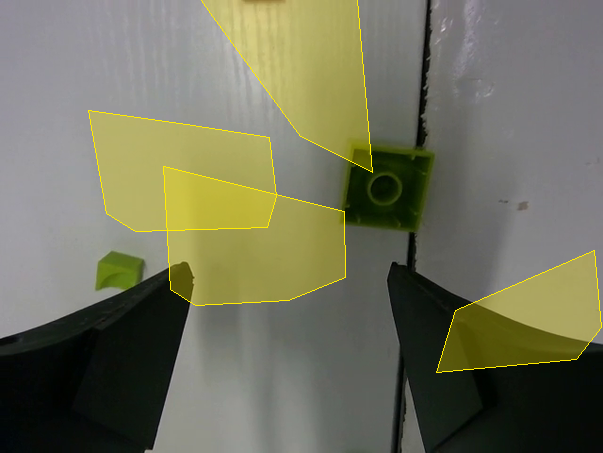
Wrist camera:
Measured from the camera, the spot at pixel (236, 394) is 207mm away.
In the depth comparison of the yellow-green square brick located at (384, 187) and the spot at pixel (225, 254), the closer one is the yellow-green square brick located at (384, 187).
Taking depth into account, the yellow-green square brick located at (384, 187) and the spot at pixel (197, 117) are 83mm apart.
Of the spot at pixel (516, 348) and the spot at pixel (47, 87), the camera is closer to the spot at pixel (516, 348).
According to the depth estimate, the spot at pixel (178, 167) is 162mm from the camera.
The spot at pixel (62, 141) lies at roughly 159mm from the camera.
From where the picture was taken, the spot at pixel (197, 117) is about 155mm away.
